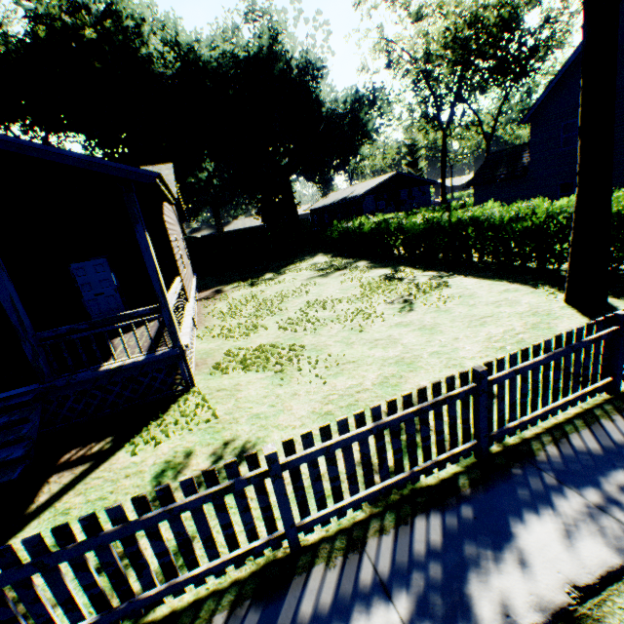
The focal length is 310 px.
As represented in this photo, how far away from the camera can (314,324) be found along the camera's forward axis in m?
9.84

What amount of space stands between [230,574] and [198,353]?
270 inches

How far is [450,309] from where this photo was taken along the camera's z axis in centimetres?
914

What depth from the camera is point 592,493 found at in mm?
3203

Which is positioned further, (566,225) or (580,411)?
(566,225)

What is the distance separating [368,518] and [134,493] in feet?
10.9

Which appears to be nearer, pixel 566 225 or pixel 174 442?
pixel 174 442

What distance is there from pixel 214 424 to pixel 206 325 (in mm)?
7038

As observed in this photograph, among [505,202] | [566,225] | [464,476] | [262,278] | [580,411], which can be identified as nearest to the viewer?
[464,476]

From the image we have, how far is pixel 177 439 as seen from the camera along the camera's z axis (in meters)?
5.48

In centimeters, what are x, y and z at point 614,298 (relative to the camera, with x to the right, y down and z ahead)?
(762, -33, 786)

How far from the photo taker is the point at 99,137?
134ft

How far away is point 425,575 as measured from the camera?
2.77m

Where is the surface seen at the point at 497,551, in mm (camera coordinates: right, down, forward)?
(1700, 2191, 2855)

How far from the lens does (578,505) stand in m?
3.12

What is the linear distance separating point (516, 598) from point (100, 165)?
7618mm

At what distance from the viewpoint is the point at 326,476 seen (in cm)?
414

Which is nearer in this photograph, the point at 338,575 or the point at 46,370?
the point at 338,575

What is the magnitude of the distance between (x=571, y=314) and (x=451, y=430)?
6005 millimetres

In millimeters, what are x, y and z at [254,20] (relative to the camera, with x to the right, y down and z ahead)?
(-5727, -29223, 31328)

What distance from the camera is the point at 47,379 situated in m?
6.18

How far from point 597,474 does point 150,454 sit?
20.0 feet

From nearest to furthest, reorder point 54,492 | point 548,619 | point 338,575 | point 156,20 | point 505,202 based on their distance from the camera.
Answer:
point 548,619
point 338,575
point 54,492
point 505,202
point 156,20
